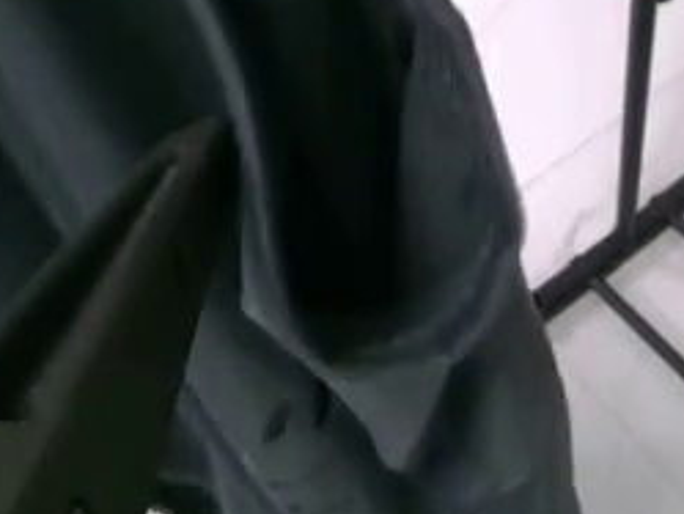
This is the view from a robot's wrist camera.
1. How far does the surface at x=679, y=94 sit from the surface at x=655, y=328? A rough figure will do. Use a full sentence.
From the surface at x=655, y=328 to the surface at x=679, y=94 it is 15 in.
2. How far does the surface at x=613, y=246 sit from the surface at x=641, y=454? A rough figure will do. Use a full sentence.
From the surface at x=641, y=454 to the surface at x=613, y=246 it is 10 in.
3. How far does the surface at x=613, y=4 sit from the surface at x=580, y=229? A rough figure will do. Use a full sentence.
From the surface at x=580, y=229 to the surface at x=613, y=4 it is 16 in.
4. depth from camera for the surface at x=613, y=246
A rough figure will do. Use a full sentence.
The depth of the surface at x=613, y=246 is 43 in.
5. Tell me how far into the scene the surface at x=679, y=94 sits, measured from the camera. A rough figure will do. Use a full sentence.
From where the picture was taken, the surface at x=679, y=94 is about 48 in away.
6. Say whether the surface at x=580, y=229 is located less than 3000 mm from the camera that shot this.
Yes.
